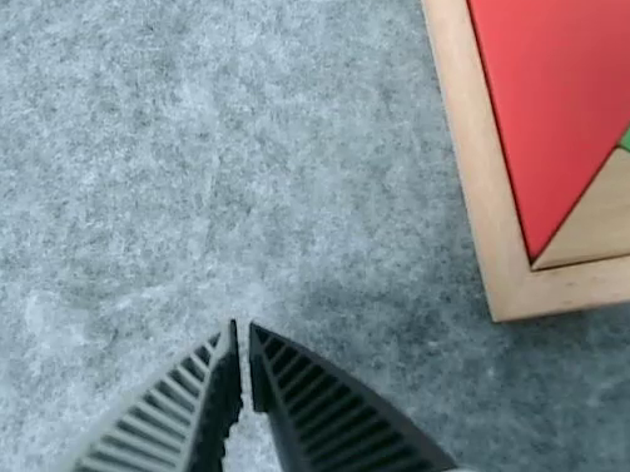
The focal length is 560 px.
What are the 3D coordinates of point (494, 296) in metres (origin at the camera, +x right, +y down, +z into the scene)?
(0.041, 0.014, 0.129)

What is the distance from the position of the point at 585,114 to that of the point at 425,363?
67 millimetres

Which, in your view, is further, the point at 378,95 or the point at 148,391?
the point at 378,95

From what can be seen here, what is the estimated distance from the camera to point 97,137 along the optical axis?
0.169m

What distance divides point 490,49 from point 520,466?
0.097 metres

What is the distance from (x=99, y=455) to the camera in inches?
3.39

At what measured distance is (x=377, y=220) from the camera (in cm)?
14.4

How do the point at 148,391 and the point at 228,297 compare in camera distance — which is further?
the point at 228,297

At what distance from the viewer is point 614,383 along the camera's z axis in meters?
0.125

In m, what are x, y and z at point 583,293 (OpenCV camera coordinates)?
(0.058, 0.012, 0.123)

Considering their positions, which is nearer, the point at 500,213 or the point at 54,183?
the point at 500,213

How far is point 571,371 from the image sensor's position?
12.7cm

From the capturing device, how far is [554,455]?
4.91 inches

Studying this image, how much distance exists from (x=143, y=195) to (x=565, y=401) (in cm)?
12.1

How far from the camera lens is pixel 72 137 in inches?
6.75

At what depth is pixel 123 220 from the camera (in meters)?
0.161

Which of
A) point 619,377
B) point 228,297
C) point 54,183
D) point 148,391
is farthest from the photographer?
point 54,183

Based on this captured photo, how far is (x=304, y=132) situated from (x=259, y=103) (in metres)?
0.016

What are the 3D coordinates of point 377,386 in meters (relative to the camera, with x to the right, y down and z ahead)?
(0.015, 0.036, 0.136)

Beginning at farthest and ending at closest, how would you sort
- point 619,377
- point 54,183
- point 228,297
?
1. point 54,183
2. point 228,297
3. point 619,377

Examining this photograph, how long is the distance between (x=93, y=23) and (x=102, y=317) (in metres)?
0.092

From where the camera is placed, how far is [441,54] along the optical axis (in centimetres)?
14.5

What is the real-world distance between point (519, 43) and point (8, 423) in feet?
0.553
